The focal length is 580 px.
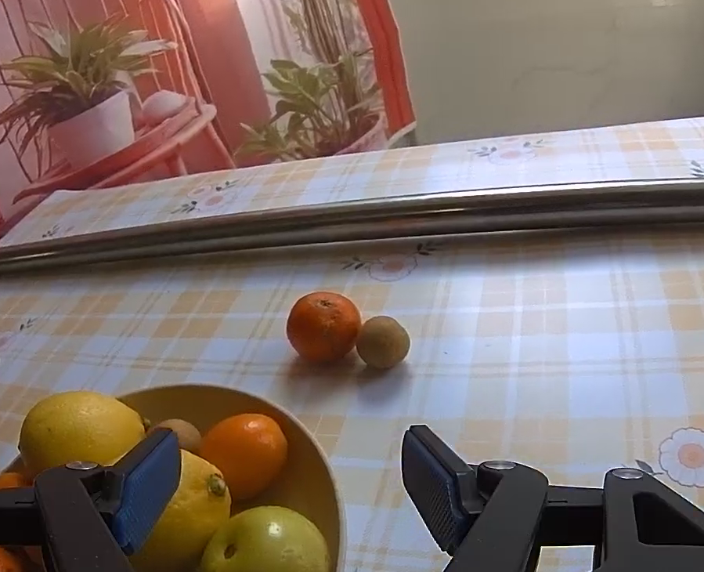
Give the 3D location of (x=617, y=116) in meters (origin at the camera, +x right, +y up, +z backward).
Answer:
(0.670, 0.422, -1.317)

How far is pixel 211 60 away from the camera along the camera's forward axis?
3.017 feet

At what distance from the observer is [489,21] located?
1.254 m

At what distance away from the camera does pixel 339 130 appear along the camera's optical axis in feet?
3.776

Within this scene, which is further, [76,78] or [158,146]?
[158,146]

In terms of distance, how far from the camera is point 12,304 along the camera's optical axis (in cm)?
46.2

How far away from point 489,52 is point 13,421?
1291 millimetres

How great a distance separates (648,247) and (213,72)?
811 mm

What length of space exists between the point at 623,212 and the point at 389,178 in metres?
0.202

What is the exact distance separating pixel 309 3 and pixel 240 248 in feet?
2.592

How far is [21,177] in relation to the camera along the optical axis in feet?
2.449

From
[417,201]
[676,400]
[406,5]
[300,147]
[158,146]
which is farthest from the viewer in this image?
[406,5]

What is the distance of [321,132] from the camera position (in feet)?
3.691

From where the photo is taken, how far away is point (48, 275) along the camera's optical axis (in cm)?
48.6

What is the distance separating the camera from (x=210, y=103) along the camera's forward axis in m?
0.943

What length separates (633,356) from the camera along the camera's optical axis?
0.256 meters

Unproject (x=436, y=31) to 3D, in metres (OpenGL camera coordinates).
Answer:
(0.210, 0.602, -1.292)

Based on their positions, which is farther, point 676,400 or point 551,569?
point 676,400

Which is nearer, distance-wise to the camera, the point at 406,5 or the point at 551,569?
the point at 551,569

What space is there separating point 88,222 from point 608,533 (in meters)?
0.592

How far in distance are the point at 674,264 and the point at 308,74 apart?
2.957 ft

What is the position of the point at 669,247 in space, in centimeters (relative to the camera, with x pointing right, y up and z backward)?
(18.9, 2.4, -31.0)

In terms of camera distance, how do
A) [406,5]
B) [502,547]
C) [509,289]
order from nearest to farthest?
[502,547]
[509,289]
[406,5]
